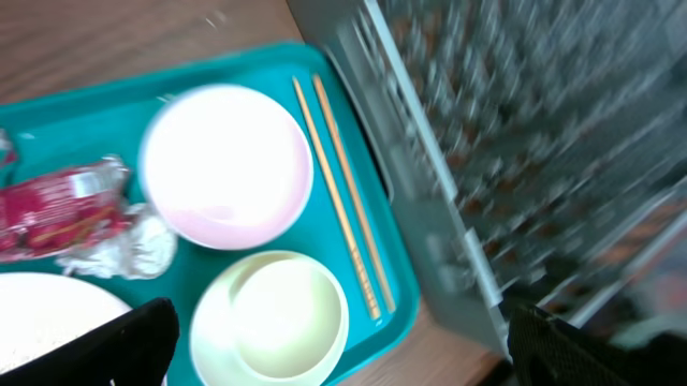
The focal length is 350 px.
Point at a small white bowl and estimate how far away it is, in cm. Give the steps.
Location: (271, 317)
Edge pixels: (193, 318), (348, 318)
Apparent size = 348 − 193 = 155 px
True size ≈ 11.3 cm
Depth = focal length × true size ÷ apparent size = 350 × 11.3 ÷ 155 = 25.5 cm
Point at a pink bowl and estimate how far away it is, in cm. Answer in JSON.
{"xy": [225, 162], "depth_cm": 27.7}
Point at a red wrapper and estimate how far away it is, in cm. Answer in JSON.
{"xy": [60, 214], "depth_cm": 24.0}
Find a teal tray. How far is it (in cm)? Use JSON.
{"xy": [68, 128], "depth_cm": 25.7}
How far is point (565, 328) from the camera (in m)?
0.08
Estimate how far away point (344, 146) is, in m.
0.34
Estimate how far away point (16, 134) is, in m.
0.24
